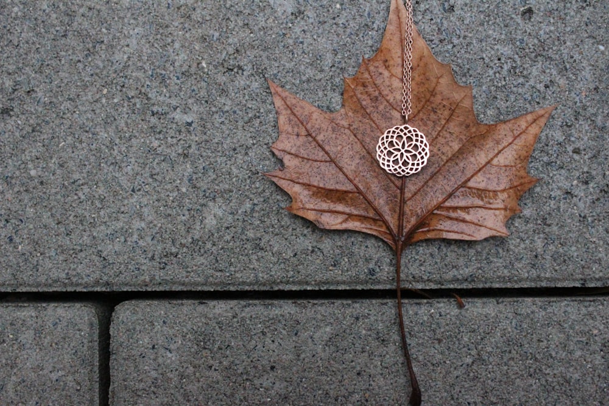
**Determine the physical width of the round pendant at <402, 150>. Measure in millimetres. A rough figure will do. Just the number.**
25

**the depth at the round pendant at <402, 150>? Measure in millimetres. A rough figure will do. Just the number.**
339

